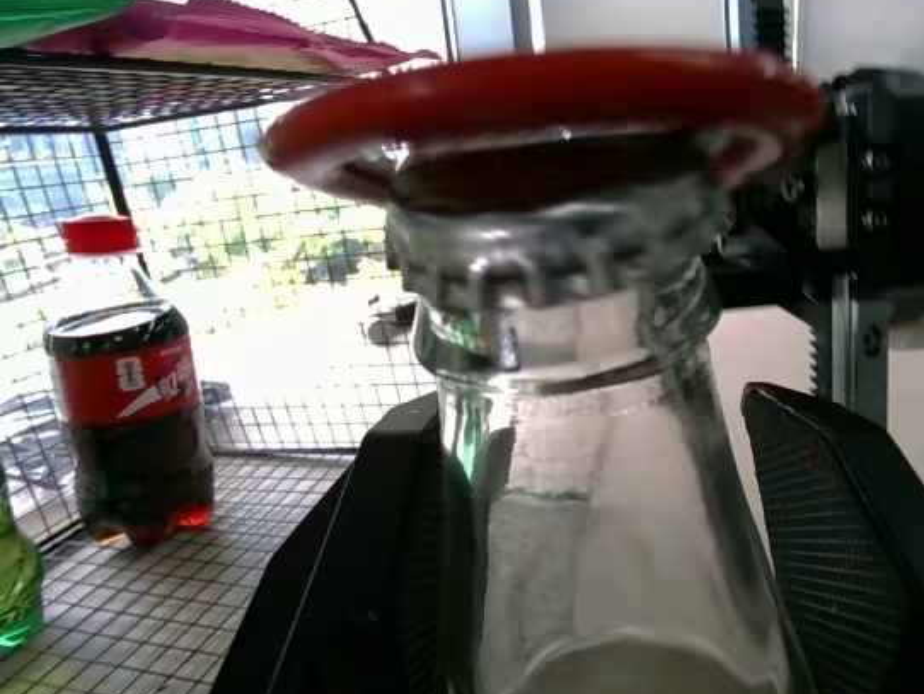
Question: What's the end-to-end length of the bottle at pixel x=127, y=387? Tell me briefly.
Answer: The length of the bottle at pixel x=127, y=387 is about 154 mm.

